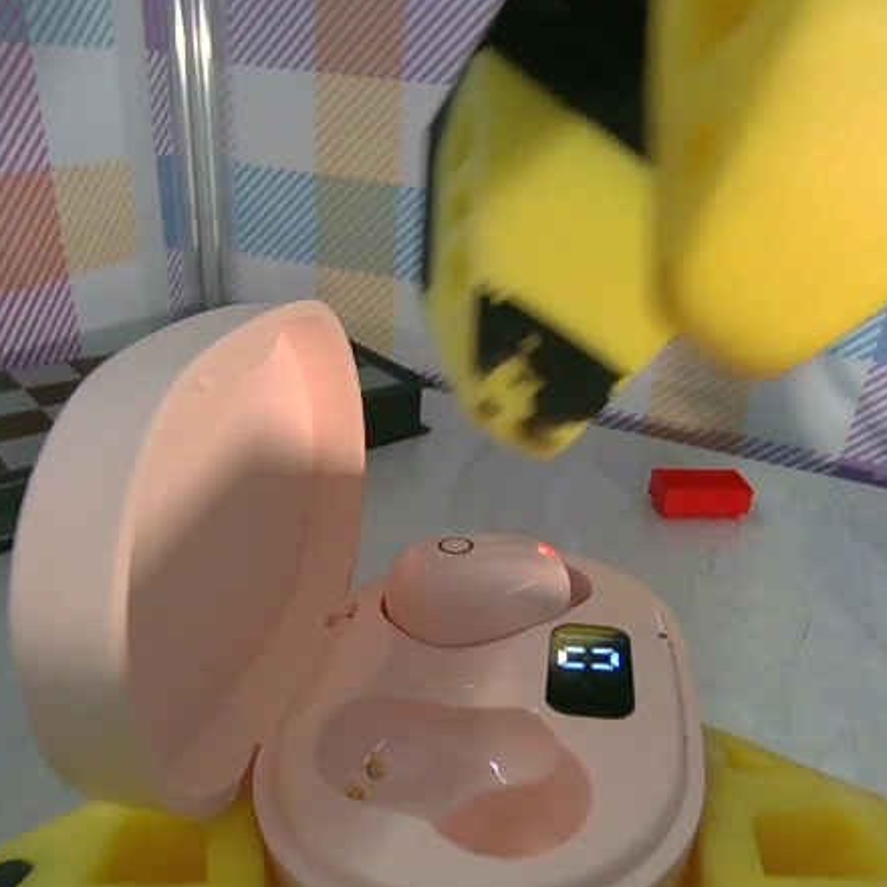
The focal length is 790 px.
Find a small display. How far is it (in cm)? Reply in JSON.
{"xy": [591, 658], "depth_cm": 8.0}
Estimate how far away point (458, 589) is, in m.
0.088
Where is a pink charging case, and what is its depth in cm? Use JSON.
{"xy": [452, 805], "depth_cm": 6.5}
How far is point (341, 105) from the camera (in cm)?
72.4
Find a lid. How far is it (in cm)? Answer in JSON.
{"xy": [188, 537], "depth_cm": 7.3}
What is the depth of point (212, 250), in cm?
80.7
